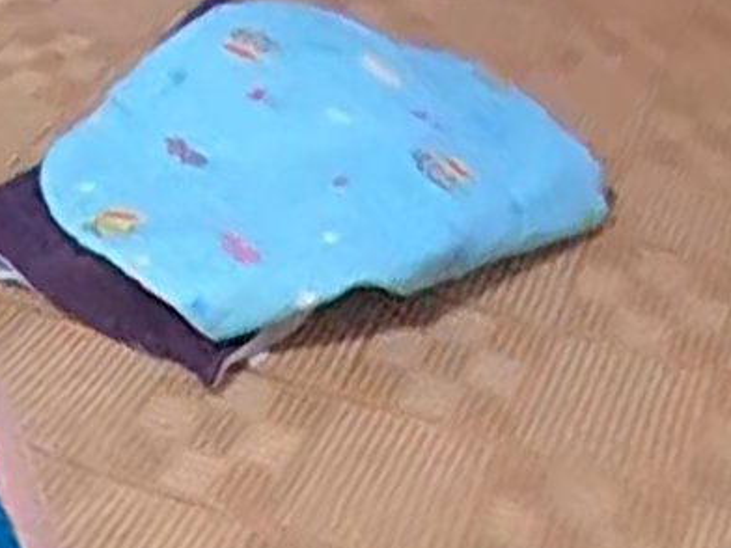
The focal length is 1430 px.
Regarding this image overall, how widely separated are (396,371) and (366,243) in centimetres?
8.1

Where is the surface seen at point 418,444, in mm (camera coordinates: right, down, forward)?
(30, 97, 813)

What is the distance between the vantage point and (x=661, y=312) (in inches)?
35.24

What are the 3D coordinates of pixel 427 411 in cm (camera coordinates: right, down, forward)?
(3.6, 8.0, 83.1)

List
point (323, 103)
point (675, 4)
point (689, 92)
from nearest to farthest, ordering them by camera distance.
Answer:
point (323, 103) → point (689, 92) → point (675, 4)

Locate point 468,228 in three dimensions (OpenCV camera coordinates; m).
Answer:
(0.066, -0.029, 0.915)

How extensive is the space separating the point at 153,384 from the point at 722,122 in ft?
1.644

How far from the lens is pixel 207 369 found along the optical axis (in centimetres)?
84.4

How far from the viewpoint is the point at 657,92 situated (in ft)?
3.791

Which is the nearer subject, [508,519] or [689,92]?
[508,519]

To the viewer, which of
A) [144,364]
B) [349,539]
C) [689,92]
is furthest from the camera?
[689,92]

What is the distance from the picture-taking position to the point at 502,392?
0.854 m

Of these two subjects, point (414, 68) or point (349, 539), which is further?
point (414, 68)

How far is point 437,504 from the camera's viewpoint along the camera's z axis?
0.780m

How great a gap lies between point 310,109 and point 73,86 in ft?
0.858

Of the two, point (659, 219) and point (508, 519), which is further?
point (659, 219)

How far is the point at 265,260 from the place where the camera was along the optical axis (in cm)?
86.3

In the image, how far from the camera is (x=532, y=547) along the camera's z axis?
0.755 m

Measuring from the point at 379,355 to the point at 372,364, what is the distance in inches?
0.45

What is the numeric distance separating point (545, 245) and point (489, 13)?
364 millimetres

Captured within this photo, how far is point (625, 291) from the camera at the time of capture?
914 mm

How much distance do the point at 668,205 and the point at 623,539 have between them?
343 millimetres

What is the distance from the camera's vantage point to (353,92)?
0.988 m
